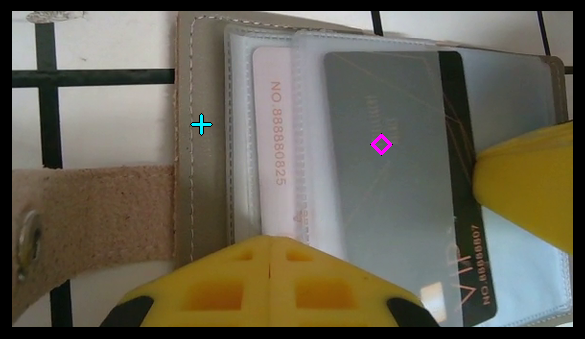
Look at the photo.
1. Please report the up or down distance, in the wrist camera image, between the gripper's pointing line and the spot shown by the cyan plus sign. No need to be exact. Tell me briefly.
Approximately 29 millimetres up.
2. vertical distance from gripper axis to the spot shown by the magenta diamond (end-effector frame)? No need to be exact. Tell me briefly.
A correction of 17 millimetres up.
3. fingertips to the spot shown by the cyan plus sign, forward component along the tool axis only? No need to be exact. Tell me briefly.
14 millimetres or so.
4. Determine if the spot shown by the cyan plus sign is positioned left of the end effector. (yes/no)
yes
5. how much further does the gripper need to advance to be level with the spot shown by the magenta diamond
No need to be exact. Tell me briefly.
26 millimetres or so.
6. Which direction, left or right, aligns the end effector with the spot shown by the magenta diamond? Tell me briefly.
I'm going with right.
